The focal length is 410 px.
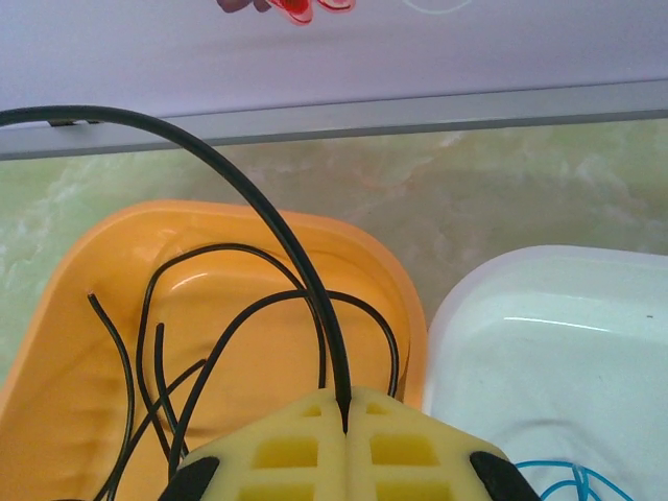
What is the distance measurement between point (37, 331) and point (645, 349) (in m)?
0.270

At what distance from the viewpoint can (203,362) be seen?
8.47 inches

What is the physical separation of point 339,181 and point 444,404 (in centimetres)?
13.6

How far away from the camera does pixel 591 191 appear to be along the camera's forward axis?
22.1 cm

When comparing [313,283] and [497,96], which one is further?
[497,96]

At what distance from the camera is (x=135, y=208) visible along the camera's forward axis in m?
0.180

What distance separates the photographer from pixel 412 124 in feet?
0.857

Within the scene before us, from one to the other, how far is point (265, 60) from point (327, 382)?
0.194 meters

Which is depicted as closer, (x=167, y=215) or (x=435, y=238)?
(x=167, y=215)

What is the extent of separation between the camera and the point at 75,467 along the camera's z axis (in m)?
0.192

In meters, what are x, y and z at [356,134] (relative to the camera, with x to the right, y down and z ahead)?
(0.013, -0.076, 0.265)

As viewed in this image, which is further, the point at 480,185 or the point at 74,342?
the point at 480,185

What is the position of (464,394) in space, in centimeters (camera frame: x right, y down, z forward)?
(6.1, 6.8, 19.3)

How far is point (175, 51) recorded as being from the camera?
0.246 m

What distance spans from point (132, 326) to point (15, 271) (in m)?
0.110

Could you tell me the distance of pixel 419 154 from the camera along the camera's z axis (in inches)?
9.60

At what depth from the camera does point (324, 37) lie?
23.4cm
